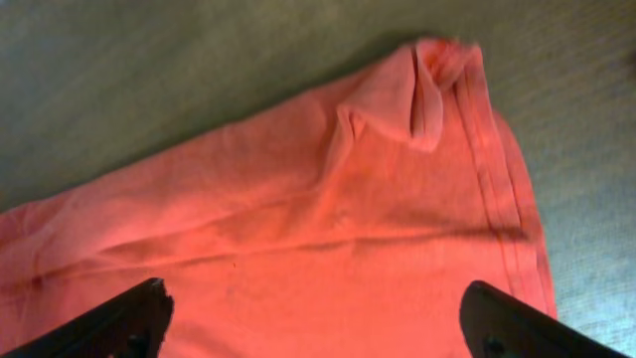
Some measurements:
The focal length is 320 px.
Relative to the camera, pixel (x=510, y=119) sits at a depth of 16.5 cm.
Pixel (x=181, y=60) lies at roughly 20.8 cm from the camera.
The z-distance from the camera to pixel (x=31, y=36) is 23.6 cm.
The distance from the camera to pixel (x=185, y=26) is 20.5 cm.
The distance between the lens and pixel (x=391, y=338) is 18.7 cm.
